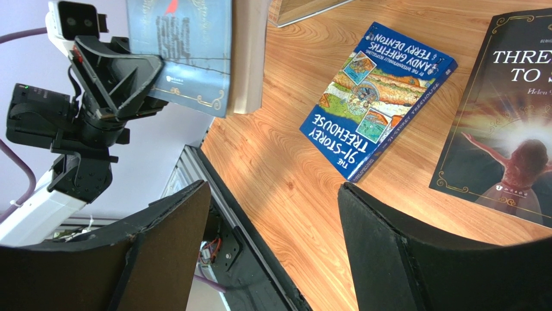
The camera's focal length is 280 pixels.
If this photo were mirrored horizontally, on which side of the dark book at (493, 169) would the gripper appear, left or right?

right

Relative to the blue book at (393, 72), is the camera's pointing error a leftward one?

yes

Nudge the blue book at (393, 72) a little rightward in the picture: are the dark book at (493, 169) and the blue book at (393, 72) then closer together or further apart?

closer together

